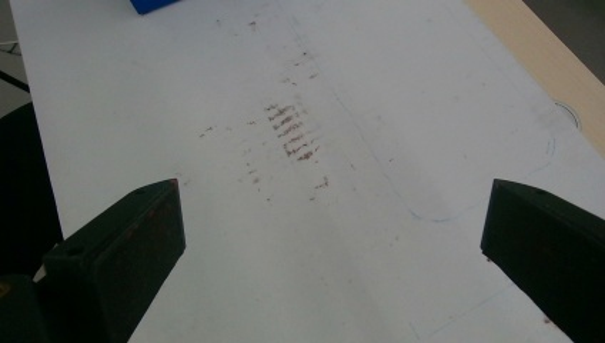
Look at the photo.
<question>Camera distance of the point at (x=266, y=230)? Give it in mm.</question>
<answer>288 millimeters</answer>
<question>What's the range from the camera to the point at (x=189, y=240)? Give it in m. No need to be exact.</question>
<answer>0.29 meters</answer>
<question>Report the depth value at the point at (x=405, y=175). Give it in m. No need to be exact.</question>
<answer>0.30 meters</answer>
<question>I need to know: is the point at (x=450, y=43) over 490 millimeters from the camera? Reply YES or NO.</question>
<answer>NO</answer>
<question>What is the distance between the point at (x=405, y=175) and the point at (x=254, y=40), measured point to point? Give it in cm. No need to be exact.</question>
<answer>23 centimeters</answer>
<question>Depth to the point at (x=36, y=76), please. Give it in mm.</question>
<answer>346 millimeters</answer>
